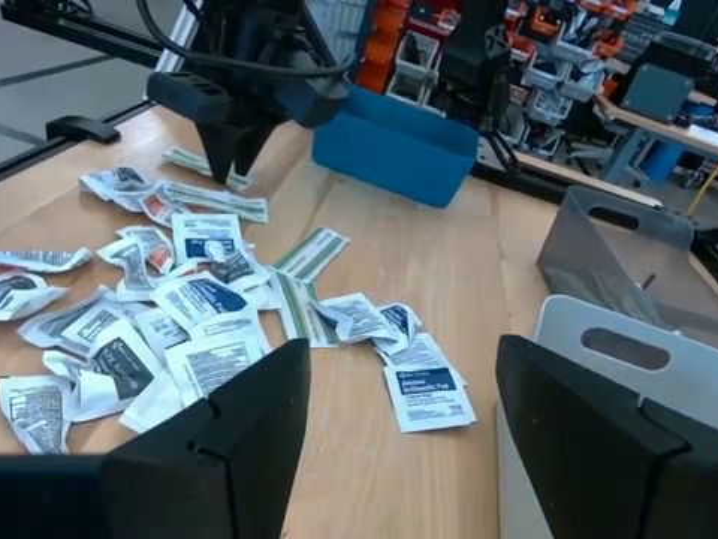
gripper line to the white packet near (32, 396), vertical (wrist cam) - 87 mm down
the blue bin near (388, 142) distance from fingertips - 445 mm
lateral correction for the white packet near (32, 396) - left
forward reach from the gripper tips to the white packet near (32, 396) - 106 mm
